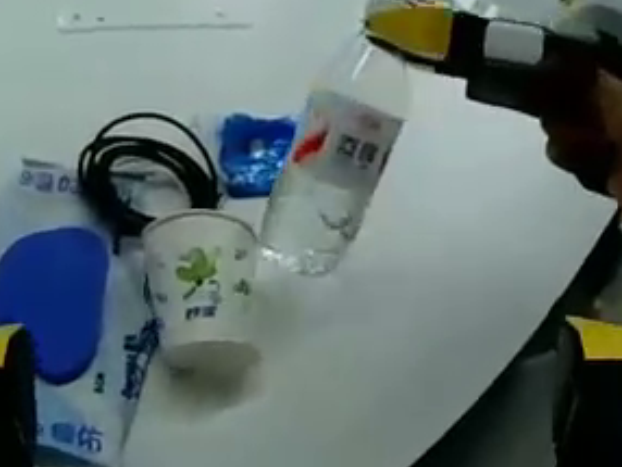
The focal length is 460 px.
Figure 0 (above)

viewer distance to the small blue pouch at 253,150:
41.2 centimetres
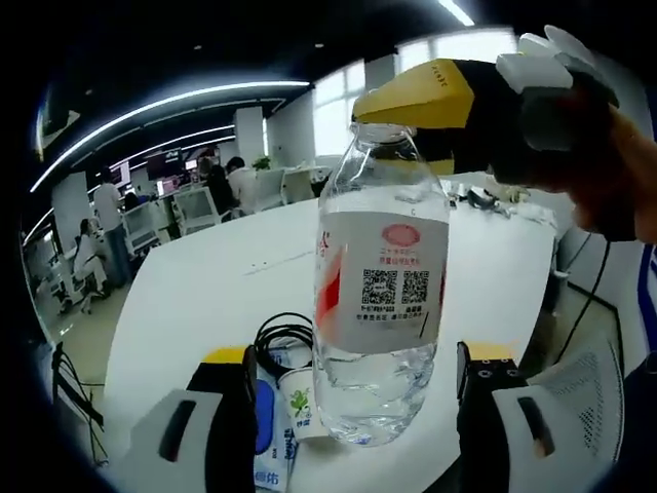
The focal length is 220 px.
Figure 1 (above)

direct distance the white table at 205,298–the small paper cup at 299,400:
38.3 centimetres
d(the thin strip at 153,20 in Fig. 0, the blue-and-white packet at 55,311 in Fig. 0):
46.8 centimetres
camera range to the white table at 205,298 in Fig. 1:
42.8 centimetres
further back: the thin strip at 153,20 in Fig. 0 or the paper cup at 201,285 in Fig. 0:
the thin strip
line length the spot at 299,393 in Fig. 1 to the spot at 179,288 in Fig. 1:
50.2 centimetres
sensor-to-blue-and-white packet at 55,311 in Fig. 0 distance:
24.3 centimetres
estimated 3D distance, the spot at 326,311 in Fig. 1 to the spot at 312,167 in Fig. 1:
369.3 centimetres
